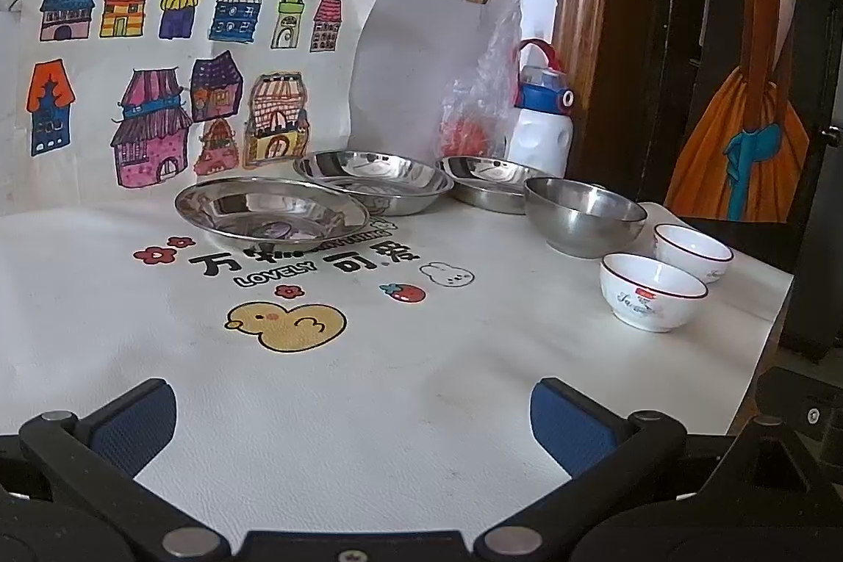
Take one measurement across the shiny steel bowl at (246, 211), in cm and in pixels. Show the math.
Physical size ≈ 15.9 cm
Edges: (177, 211), (368, 215)
Size in pixels = √((368 - 177)² + (215 - 211)²) = 191 px
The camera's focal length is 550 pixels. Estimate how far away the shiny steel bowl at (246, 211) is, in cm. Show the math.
Depth = focal length · physical size / size in pixels = 550 · 15.9 / 191 = 45.8 cm
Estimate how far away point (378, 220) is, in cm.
52.3
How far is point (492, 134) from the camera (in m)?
0.692
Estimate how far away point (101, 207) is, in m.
0.462
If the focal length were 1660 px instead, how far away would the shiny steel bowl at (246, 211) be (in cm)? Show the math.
Depth = focal length · physical size / size in pixels = 1660 · 15.9 / 191 = 138.2 cm
